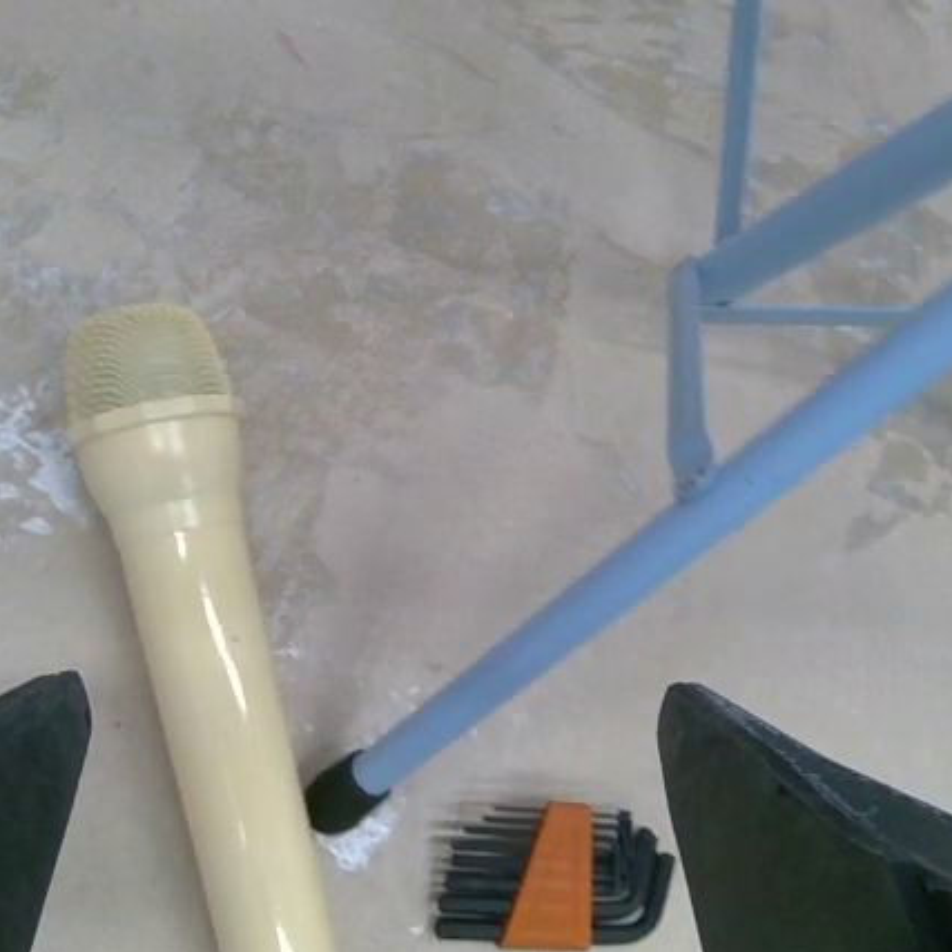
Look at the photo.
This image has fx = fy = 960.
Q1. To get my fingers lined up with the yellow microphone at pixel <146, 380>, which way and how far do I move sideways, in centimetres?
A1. 6.3 to the left

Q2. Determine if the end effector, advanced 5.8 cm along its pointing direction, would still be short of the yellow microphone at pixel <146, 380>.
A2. yes

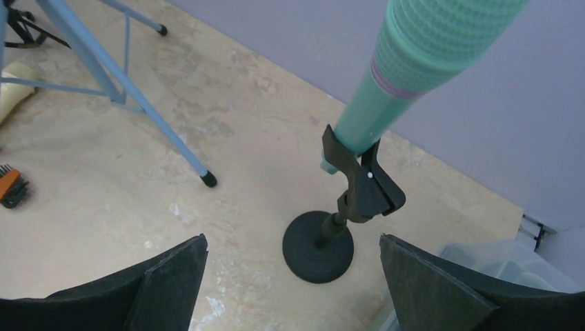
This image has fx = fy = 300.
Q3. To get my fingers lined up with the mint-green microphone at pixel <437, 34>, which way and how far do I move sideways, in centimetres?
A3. 5.3 to the right

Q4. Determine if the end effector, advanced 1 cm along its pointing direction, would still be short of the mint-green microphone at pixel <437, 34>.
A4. yes

